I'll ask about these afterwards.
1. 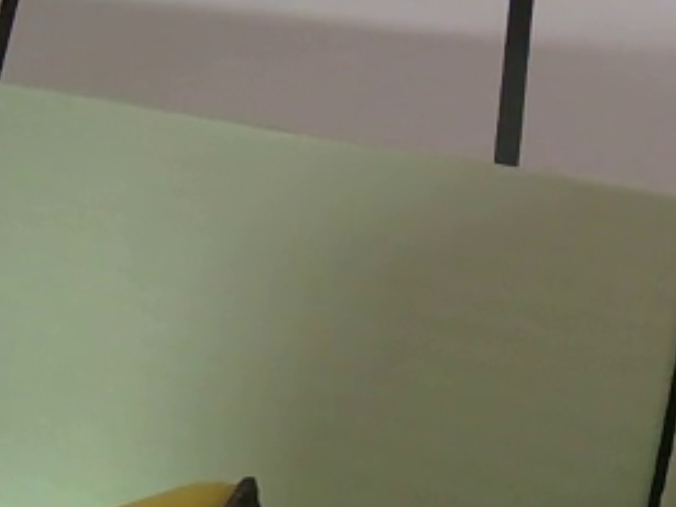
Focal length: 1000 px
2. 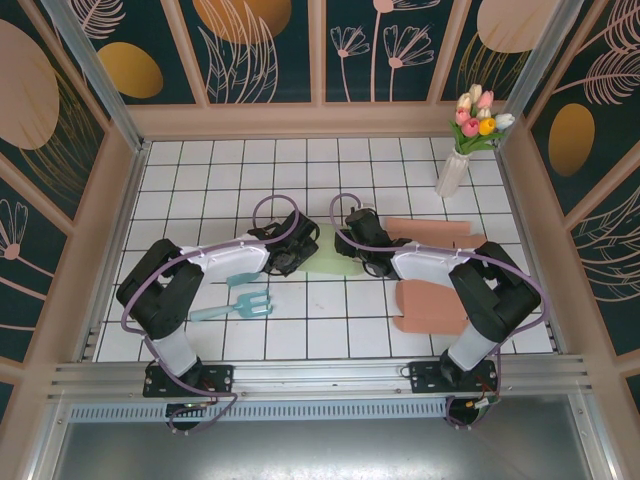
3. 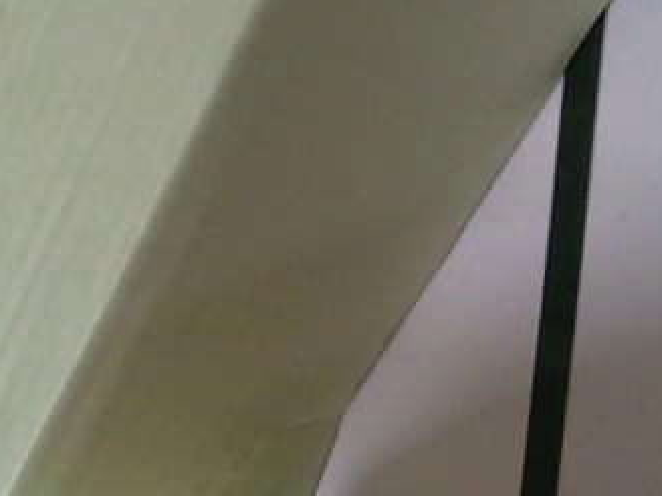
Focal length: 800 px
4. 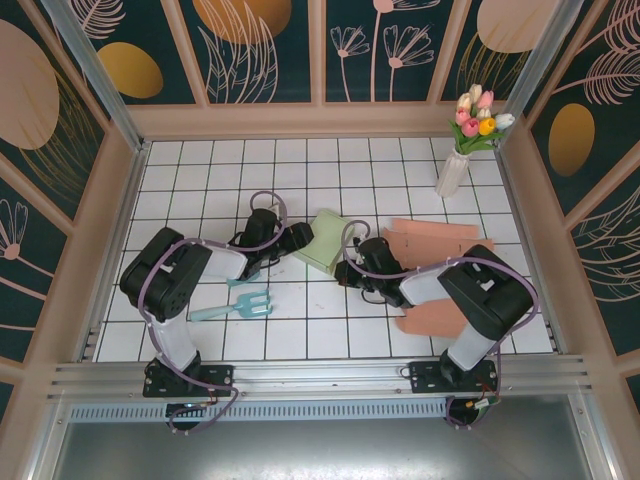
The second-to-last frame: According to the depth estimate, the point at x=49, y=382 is 6.9 cm from the camera.
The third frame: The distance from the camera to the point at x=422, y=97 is 7.5 cm.
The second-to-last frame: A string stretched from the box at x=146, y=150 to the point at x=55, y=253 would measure 1.4 cm.
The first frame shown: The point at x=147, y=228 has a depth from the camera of 11.7 cm.
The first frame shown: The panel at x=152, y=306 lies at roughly 11.5 cm from the camera.
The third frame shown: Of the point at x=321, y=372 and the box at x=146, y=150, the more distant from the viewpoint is the point at x=321, y=372.
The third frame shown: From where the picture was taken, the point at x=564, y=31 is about 8.2 cm away.
